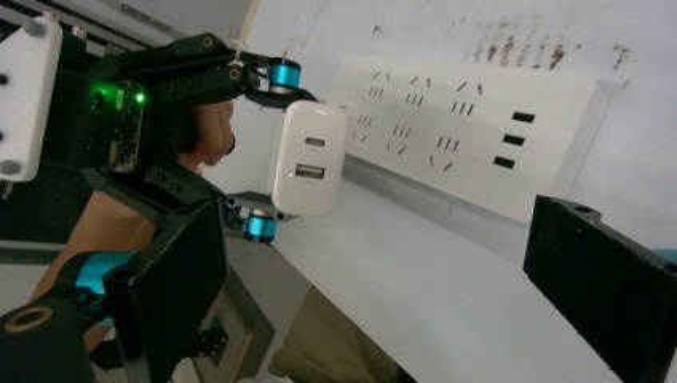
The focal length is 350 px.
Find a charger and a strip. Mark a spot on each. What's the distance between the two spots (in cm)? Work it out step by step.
Charger: at (308, 160), depth ≈ 14.2 cm
Strip: at (479, 136), depth ≈ 21.5 cm
Gap in the image plane ≈ 10.2 cm
Depth gap = 21.5 − 14.2 = 7.3 cm
Distance = √(gap in the image plane² + depth gap²) = √(10.2² + 7.3²) = 12.5 cm
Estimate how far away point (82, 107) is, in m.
0.153
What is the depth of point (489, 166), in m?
0.207
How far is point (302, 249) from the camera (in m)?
0.361
